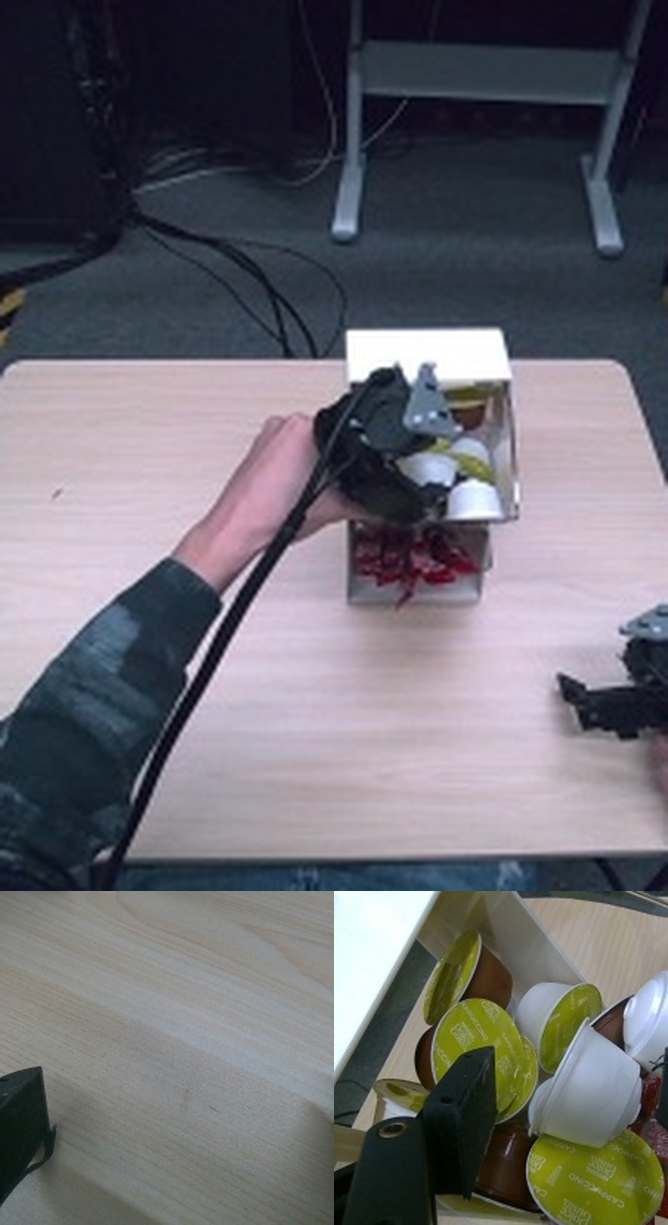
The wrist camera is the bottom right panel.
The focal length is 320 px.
distant one of the point at 531,1205, the white capsule at pixel 590,1100: The point at 531,1205
sensor-to-capsules at pixel 605,1180 distance: 11.6 cm
viewer distance to the point at 612,1129: 11.5 cm
camera range to the point at 515,977: 18.2 cm
